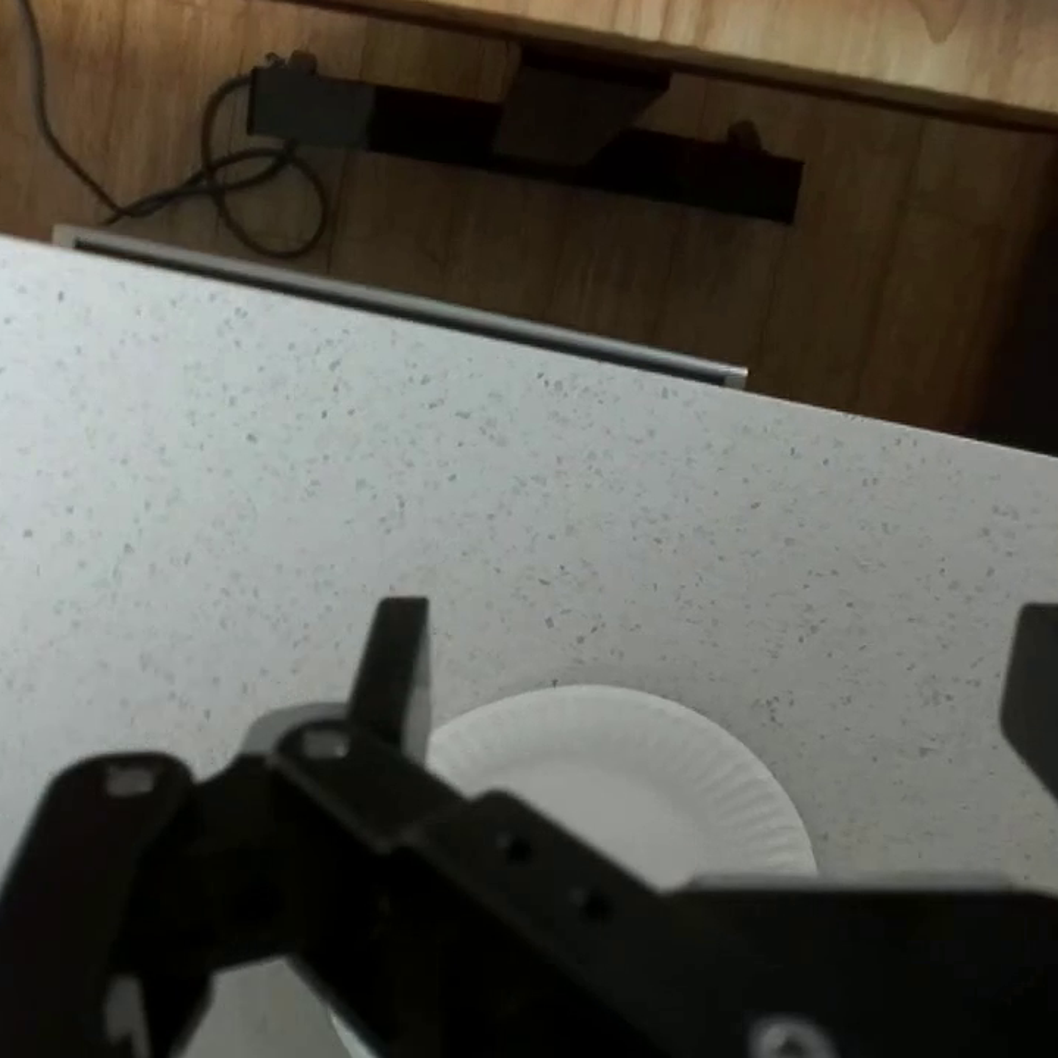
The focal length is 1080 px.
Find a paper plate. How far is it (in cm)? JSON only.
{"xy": [647, 781], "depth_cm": 48.3}
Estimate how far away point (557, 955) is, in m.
0.080
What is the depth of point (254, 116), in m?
1.311
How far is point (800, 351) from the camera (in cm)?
141.9
